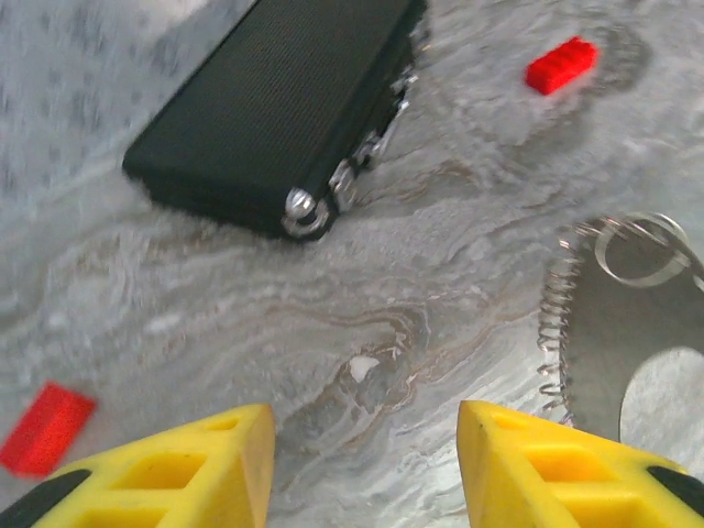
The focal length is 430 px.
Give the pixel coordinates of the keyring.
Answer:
(603, 259)

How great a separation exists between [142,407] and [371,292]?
0.657 feet

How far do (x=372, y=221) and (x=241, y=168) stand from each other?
0.12 meters

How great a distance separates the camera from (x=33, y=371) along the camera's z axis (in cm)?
37.0

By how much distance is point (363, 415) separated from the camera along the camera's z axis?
11.83 inches

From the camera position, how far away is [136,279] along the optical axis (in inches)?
15.74

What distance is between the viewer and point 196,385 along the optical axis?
1.098ft

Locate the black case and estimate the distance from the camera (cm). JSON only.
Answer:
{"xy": [276, 122], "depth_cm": 37.0}

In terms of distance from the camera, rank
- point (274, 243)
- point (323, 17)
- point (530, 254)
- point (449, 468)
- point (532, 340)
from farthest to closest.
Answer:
point (323, 17), point (274, 243), point (530, 254), point (532, 340), point (449, 468)

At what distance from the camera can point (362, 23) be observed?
1.384 ft

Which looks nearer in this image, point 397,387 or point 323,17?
point 397,387

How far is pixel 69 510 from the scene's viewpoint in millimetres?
56

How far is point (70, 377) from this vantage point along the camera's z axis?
35.9 cm

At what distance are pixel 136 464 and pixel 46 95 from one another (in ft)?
1.77

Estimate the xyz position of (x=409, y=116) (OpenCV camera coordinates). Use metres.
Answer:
(0.054, -0.153, 0.443)

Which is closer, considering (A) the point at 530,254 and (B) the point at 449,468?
(B) the point at 449,468

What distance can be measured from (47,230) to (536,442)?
1.748 feet

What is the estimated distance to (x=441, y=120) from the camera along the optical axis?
43.2 centimetres

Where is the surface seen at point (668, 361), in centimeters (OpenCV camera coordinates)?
(20.5, 6.4, 28.1)
